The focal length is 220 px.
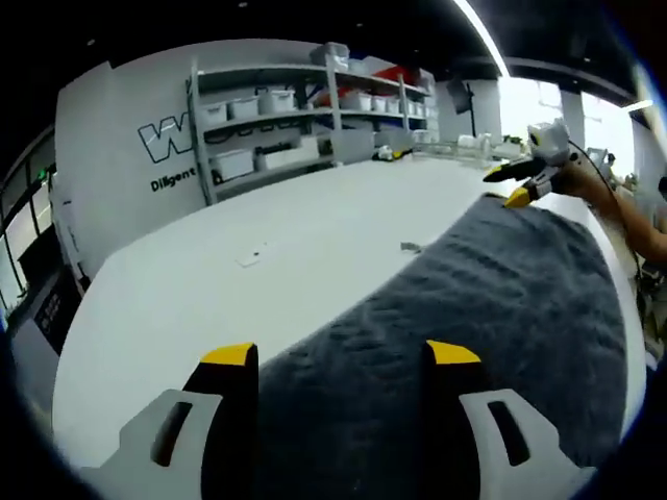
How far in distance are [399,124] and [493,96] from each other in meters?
2.778

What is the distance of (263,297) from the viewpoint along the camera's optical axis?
238mm

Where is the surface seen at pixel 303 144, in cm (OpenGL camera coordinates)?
(-39.1, 120.3, -230.4)

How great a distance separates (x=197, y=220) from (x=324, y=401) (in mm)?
693

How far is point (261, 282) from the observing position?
0.870ft

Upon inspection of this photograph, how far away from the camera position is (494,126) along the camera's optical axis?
363.3 cm

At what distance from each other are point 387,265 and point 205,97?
269.1 centimetres

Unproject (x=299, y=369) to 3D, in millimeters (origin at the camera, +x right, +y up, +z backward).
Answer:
(-29, -89, -146)

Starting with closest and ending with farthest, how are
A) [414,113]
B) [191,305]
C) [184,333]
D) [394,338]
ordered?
[394,338]
[184,333]
[191,305]
[414,113]

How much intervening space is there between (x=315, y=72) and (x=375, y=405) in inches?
111.64

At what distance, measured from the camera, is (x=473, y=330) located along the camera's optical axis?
0.149 metres

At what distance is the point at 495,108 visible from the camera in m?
3.386

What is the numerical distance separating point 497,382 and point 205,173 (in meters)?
2.037

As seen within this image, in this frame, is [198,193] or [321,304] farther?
[198,193]

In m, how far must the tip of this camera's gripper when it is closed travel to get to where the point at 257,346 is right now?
0.093

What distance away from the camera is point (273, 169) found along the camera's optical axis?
6.825 feet

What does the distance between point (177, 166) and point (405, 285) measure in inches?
98.68

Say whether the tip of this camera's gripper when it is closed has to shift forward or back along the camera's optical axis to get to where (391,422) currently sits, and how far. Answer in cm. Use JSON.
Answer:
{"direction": "back", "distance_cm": 2.3}

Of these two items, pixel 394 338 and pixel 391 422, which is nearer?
pixel 391 422

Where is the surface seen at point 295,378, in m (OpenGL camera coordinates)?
(-0.031, -0.094, -0.139)

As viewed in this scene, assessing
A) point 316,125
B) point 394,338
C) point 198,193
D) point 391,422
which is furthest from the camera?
point 316,125

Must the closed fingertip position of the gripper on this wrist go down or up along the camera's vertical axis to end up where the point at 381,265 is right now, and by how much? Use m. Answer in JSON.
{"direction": "up", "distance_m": 0.032}

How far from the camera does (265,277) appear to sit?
0.275 m

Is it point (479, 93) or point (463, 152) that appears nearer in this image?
point (463, 152)

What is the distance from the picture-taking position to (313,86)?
2478mm

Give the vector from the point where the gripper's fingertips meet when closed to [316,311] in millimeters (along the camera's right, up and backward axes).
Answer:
(-19, -10, -84)

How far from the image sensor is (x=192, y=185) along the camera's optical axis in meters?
1.936
